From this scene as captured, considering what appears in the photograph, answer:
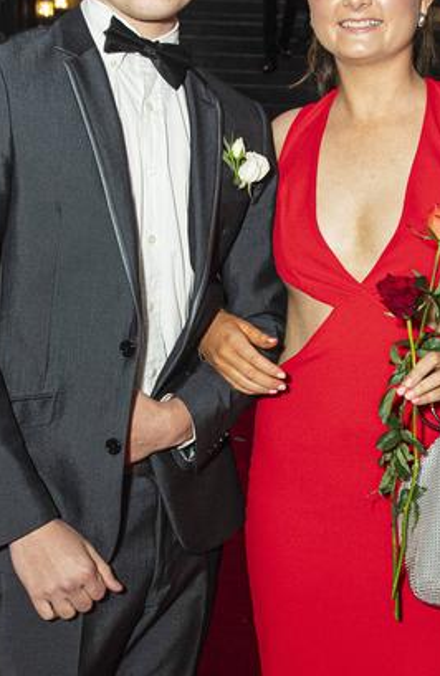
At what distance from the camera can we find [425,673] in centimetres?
267

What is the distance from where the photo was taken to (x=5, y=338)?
2.50 m

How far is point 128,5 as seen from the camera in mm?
2613

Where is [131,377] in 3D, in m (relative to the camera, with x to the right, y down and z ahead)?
(-0.16, 0.07, 2.52)

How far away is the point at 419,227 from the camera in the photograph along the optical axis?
2.76 m

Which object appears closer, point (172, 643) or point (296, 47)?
point (172, 643)

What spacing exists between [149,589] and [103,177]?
78 cm

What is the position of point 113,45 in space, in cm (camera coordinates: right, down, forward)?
(-19, -53, 259)

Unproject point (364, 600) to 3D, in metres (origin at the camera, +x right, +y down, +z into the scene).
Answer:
(0.28, 0.50, 2.70)

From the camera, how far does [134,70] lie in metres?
2.69

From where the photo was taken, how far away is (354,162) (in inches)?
114

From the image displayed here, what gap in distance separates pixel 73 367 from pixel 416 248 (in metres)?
0.73

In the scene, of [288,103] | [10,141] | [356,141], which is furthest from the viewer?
[288,103]

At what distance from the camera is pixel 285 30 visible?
623 inches

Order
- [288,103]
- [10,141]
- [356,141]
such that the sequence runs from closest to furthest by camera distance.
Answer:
1. [10,141]
2. [356,141]
3. [288,103]

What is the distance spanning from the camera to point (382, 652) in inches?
106

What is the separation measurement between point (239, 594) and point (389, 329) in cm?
368

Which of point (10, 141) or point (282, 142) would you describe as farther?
point (282, 142)

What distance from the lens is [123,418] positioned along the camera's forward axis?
252 cm

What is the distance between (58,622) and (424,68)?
1.38m

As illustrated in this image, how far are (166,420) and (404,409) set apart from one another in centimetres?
44

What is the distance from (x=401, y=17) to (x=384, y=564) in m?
1.06

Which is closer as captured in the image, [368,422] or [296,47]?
[368,422]
